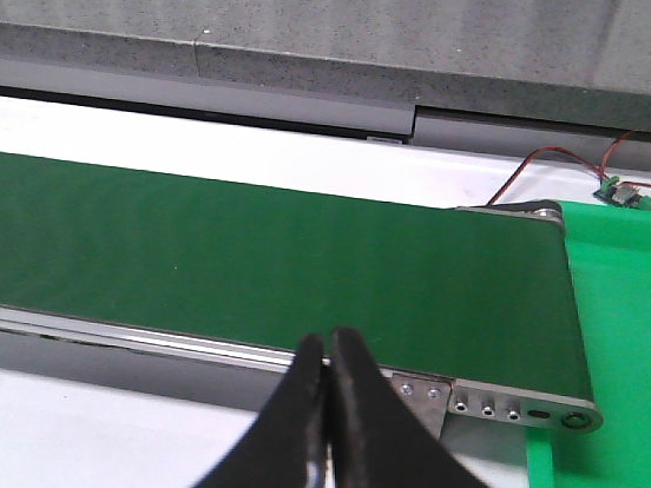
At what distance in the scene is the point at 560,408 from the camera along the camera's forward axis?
0.320 m

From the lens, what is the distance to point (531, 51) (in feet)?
1.876

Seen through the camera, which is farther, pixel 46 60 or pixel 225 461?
pixel 46 60

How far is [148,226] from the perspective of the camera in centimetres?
41.3

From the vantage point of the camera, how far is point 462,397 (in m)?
0.329

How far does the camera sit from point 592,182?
0.567 metres

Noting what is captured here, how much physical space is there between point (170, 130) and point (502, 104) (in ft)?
1.133

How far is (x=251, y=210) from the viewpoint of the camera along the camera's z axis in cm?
42.9

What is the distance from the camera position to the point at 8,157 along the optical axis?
46.8 cm

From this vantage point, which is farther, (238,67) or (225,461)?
(238,67)

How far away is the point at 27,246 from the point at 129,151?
0.729ft

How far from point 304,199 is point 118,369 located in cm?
17.4

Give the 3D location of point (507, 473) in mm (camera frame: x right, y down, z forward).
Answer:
(111, 139, 362)

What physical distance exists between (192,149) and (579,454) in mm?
440

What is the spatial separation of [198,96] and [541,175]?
1.196 feet

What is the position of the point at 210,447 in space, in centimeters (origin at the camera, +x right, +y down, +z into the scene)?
(-7.2, 12.7, 37.2)

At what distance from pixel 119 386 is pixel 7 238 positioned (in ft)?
0.416

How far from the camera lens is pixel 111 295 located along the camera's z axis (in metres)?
0.367

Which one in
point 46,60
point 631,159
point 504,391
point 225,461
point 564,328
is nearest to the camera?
point 225,461

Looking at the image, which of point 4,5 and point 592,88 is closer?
point 592,88

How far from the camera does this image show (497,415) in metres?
0.331

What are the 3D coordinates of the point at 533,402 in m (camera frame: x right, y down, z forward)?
(0.113, 0.086, 0.322)

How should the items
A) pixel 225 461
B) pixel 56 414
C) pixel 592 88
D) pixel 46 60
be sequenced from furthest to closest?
1. pixel 46 60
2. pixel 592 88
3. pixel 56 414
4. pixel 225 461
